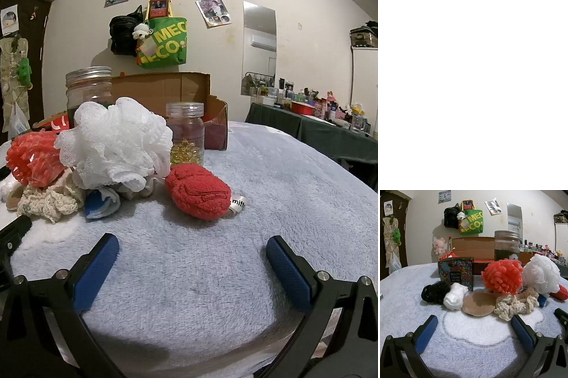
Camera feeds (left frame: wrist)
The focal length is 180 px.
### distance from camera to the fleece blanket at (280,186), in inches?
Estimated at 6.9in.

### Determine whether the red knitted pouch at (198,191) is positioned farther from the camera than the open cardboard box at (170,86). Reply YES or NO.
NO.

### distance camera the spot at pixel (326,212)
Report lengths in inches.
About 5.2in.

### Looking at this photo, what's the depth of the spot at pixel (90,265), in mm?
I'd estimate 71mm.

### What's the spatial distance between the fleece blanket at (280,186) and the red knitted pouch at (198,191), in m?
Looks like 0.110m.

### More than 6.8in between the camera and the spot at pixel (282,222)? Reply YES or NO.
NO.

